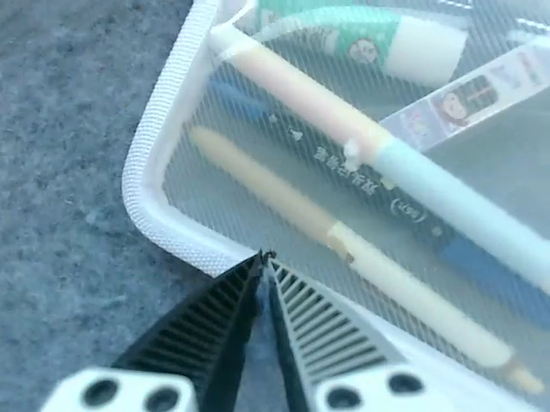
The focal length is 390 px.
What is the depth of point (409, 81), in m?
0.14
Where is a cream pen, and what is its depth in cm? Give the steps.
Pixel: (468, 336)
Edges: (356, 272), (375, 248)
Size in the image = sqrt((375 - 356)^2 + (272 - 248)^2) = 31 px
Real size ≈ 1.1 cm
Distance from the camera = focal length * real size / size in the image = 390 * 1.1 / 31 = 13.8 cm
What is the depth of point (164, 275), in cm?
15.0
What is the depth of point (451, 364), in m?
0.12
